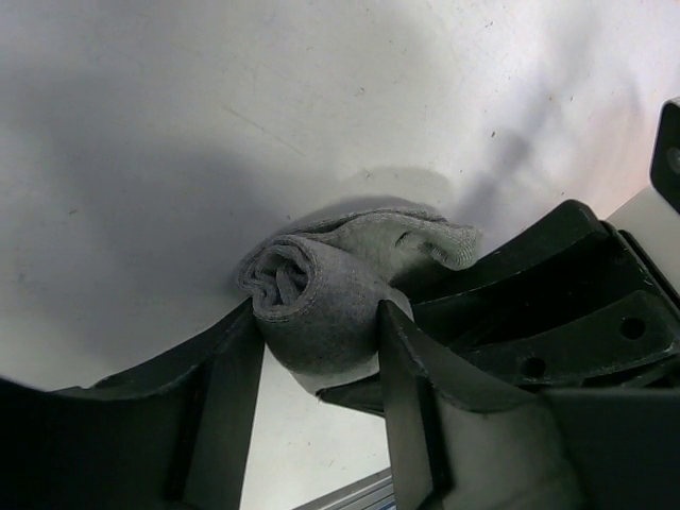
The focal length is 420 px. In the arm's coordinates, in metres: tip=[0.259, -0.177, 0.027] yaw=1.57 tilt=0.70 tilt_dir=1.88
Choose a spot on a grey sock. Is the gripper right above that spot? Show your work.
Grey sock: pixel (317, 281)
Where the gripper would land: (321, 307)
Error right in the image ≈ -0.007 m
Error up in the image ≈ 0.023 m
Image right, in the arm's axes = (cos(yaw), sin(yaw)) = (cos(1.57), sin(1.57)) = (0.001, 1.000)
Image up, in the arm's axes = (-sin(yaw), cos(yaw)) = (-1.000, 0.001)
Move = error right × image right + error up × image up = -0.007 × (0.001, 1.000) + 0.023 × (-1.000, 0.001) = (-0.023, -0.007) m
New position = tip + move = (0.259, -0.177) + (-0.023, -0.007) = (0.236, -0.184) m
Length of the move = √((-0.023)² + (-0.007)²) = 0.024 m
Lined up (within 0.02 m)? 0.024 ≥ 0.02, so no
